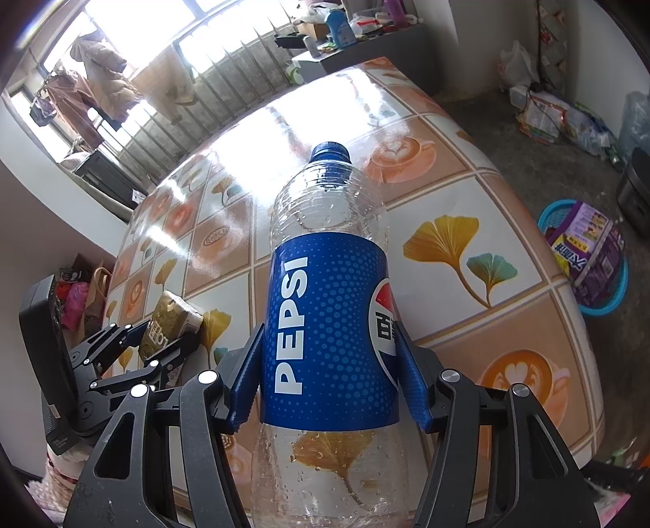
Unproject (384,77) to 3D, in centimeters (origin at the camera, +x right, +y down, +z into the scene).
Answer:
(7.4, -27.3, 27.5)

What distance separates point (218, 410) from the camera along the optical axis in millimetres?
66

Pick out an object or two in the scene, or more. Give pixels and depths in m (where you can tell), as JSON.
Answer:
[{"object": "empty plastic Pepsi bottle", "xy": [325, 309], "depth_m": 0.092}, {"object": "blue basket", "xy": [585, 260]}]

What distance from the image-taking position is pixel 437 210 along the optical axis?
0.16 metres

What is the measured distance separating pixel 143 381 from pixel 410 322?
0.595 ft

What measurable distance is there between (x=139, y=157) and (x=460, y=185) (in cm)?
274.1

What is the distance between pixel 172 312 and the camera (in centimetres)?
17.0

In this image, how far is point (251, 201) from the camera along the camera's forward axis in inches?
9.73

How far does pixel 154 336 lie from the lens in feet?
0.55

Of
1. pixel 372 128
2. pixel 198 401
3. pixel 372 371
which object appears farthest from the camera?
pixel 372 128

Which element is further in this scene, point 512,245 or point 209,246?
point 209,246

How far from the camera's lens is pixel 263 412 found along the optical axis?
8.6 centimetres

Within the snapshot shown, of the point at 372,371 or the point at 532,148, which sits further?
the point at 532,148

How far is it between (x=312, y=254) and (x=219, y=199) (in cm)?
23.6

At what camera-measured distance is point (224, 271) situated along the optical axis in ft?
0.70

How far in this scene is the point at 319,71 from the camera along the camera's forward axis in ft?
2.52

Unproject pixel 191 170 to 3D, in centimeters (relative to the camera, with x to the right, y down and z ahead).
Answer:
(-26.8, -18.3, 39.0)

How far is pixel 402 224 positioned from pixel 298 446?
14.2cm
